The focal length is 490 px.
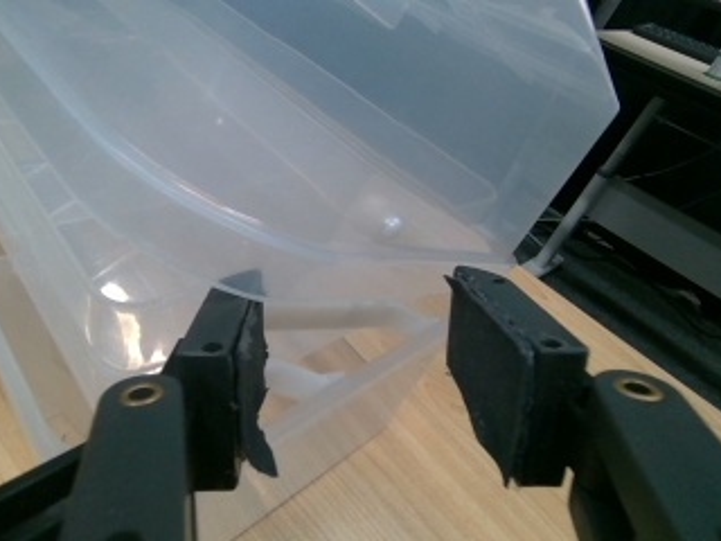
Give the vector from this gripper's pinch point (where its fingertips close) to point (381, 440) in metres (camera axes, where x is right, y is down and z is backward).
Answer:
(0.012, 0.085, -0.153)

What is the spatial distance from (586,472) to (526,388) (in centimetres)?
1.3

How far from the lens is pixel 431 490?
253 mm

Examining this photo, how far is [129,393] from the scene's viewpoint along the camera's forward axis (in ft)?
0.214

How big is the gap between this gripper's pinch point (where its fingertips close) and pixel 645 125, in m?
1.535

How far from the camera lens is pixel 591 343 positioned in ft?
1.288

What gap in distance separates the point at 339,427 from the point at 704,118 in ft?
3.047

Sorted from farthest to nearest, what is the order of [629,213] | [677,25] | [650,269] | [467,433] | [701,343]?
[650,269] > [701,343] > [629,213] > [677,25] > [467,433]

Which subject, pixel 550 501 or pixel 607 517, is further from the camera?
pixel 550 501

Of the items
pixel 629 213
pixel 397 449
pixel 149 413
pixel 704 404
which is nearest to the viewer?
pixel 149 413

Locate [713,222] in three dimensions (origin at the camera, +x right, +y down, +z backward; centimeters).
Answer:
(109.3, -15.1, -162.0)

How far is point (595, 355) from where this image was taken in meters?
0.382

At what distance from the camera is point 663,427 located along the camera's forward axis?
0.062m

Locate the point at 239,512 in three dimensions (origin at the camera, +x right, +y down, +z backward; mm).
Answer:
(-52, 104, -206)

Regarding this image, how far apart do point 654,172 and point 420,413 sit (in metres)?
1.682

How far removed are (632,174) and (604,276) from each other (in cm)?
38.4

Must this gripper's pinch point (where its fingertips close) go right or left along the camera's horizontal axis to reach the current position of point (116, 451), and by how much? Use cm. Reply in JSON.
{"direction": "left", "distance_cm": 2.7}

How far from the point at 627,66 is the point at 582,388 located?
40.53 inches

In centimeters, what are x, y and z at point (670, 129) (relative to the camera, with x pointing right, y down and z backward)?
(92.4, -42.3, -154.7)

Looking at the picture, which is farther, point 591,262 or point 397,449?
point 591,262

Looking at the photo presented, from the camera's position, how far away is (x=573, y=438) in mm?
76

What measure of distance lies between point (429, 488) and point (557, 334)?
20.3 cm

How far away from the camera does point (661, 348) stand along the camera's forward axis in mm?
1609

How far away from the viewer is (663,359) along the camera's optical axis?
5.132ft

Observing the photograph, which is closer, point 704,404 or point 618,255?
point 704,404

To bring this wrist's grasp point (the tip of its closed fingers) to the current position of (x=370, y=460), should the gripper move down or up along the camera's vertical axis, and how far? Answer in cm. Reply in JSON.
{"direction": "down", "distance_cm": 9.2}

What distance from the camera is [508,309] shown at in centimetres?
8.6
